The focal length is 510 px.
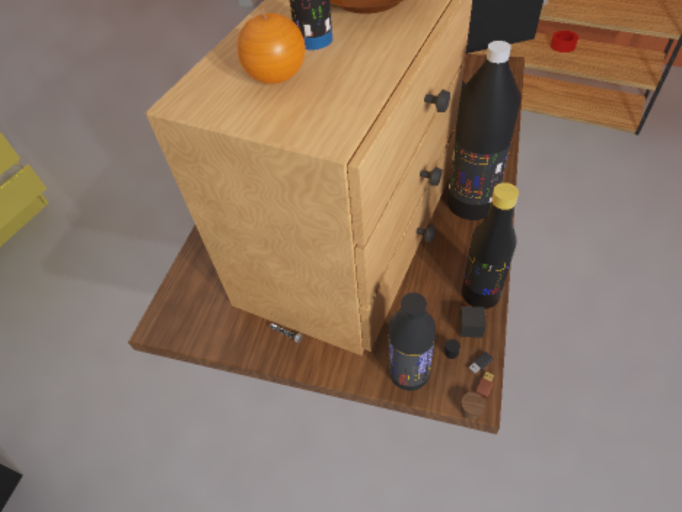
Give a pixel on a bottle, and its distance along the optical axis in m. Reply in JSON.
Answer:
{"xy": [411, 343], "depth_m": 0.625}

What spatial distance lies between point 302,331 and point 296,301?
9.2 centimetres

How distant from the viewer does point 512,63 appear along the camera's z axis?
119.6 centimetres

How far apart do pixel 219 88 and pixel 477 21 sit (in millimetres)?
706

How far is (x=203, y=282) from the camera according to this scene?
2.864 ft

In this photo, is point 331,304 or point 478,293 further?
point 478,293

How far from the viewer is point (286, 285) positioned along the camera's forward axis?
0.698 meters

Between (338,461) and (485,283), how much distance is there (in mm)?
1004

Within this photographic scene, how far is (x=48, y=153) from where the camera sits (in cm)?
254.4

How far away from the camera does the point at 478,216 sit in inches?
35.62

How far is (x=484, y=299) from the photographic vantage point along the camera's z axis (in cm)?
78.1

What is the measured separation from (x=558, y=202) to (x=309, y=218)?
1.810 metres

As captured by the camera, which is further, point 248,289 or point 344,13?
point 248,289

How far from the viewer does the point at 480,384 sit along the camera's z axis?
0.721 metres

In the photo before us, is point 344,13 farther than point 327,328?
No

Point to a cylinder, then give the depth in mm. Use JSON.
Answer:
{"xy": [472, 406], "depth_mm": 690}

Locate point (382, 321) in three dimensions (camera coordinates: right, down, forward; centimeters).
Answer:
(6.3, 10.0, 78.1)

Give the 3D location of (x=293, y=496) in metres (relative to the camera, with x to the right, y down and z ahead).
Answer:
(-0.138, 0.695, 1.492)

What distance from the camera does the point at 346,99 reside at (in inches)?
20.60
